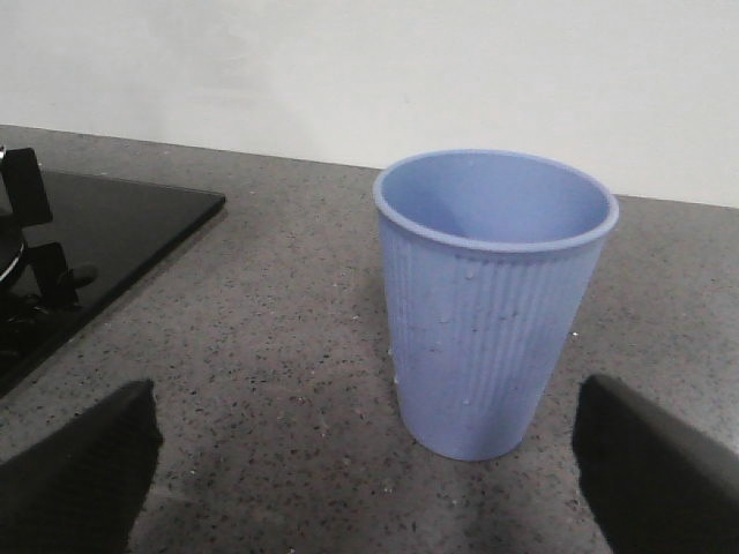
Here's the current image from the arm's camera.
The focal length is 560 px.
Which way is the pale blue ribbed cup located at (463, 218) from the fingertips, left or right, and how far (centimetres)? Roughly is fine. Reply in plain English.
Something like 4 cm to the right.

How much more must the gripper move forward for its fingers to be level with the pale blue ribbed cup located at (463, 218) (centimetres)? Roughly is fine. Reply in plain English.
Approximately 13 cm.

